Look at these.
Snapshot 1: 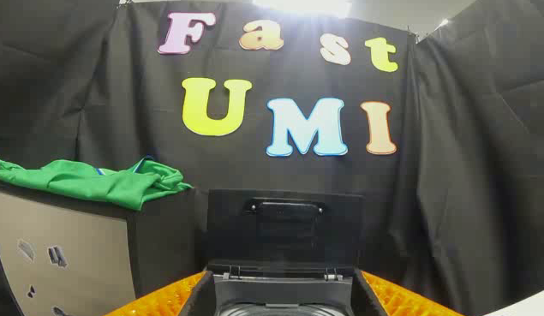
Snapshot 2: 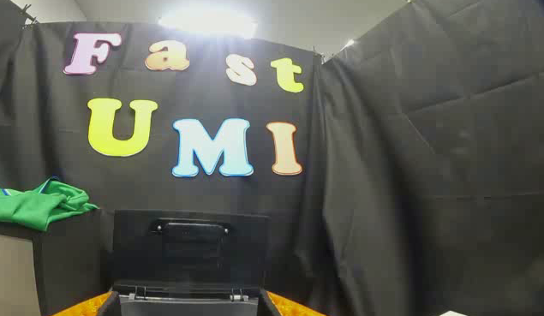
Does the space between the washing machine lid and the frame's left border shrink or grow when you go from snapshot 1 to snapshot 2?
Shrink.
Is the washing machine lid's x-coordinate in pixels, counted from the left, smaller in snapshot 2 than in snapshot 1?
Yes.
